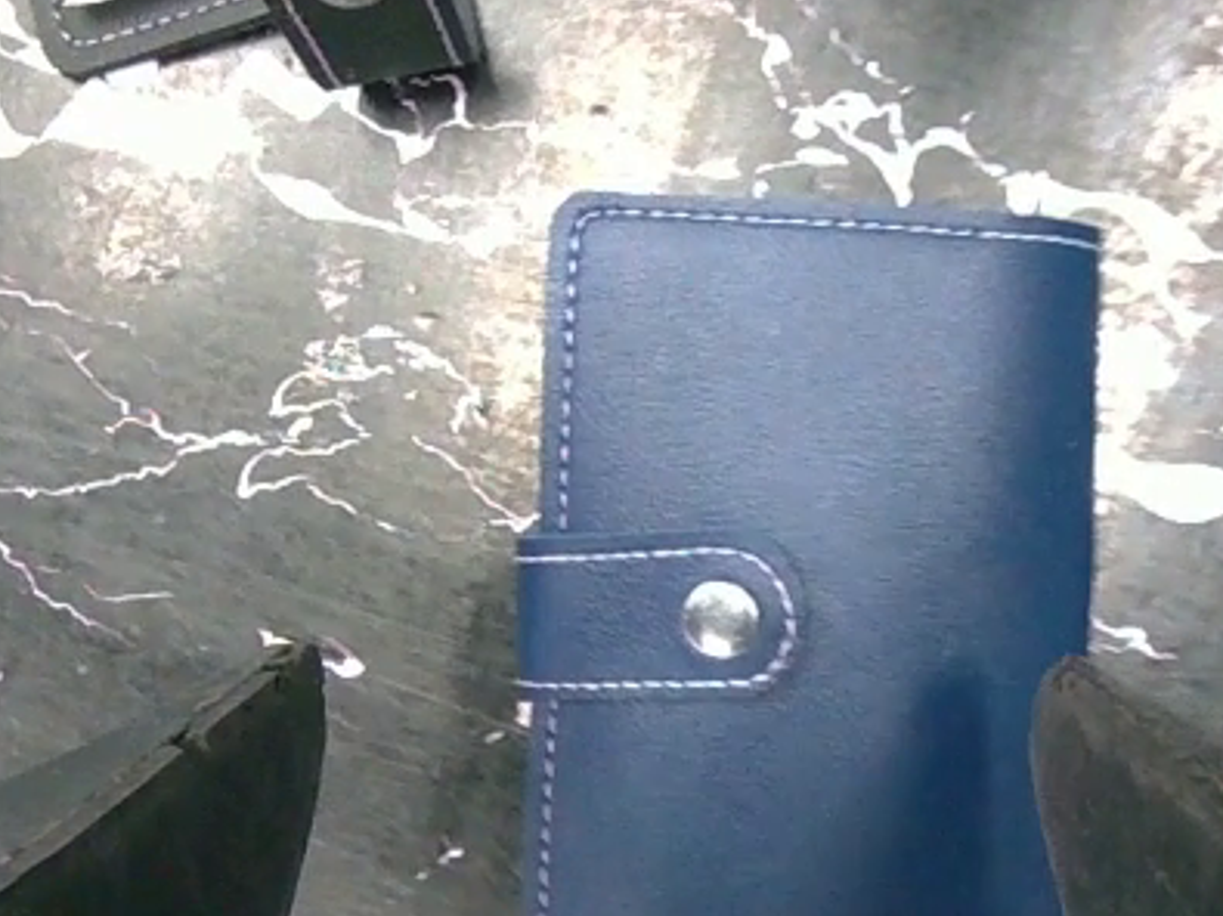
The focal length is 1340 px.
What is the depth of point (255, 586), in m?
0.201
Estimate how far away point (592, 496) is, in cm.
17.1
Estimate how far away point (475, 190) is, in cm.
19.4
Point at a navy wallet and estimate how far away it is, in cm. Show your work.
Location: (803, 555)
Opposite edges: (522, 597), (1088, 622)
Span in the image = sqrt((1088 - 522)**2 + (622 - 597)**2) = 567 px
Real span ~ 7.4 cm
Depth = focal length * real span / span in the image = 1340 * 7.4 / 567 = 17.5 cm
